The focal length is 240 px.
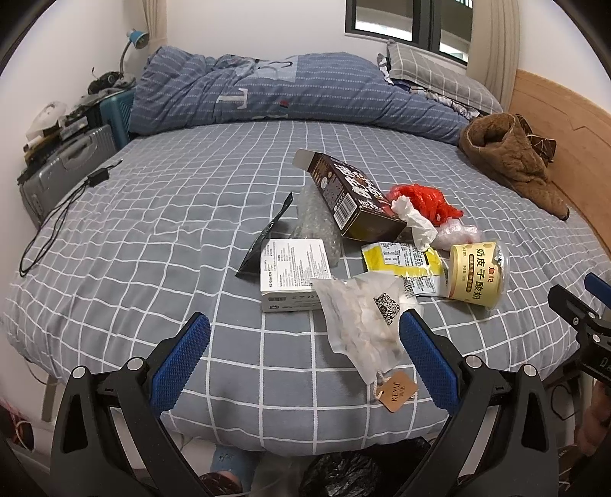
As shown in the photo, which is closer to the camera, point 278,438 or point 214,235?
point 278,438

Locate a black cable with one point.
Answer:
[57, 218]

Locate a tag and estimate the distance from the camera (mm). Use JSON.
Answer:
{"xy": [398, 392], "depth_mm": 174}

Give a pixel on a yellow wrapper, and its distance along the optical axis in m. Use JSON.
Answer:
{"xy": [405, 264], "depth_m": 0.274}

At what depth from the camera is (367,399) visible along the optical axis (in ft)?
0.57

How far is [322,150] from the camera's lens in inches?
23.06

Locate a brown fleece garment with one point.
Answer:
(512, 161)

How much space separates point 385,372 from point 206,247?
25.5cm

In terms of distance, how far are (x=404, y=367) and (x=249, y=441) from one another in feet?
0.54

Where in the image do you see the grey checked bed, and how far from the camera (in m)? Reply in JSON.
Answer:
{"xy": [153, 245], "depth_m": 0.288}

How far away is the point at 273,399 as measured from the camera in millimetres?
174

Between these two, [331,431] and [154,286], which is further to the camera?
[154,286]

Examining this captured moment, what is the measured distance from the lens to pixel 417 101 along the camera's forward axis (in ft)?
2.38

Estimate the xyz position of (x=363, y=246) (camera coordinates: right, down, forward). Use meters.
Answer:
(0.080, -0.007, 0.305)

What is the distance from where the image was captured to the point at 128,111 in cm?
65.6

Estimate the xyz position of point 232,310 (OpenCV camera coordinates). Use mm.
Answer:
(-72, 60, 225)

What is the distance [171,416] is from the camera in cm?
16.4

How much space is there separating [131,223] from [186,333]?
352mm

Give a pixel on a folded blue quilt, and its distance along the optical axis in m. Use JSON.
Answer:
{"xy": [290, 92], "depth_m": 0.715}

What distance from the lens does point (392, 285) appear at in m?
0.21

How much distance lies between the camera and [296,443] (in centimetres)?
16.2

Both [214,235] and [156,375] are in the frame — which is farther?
[214,235]
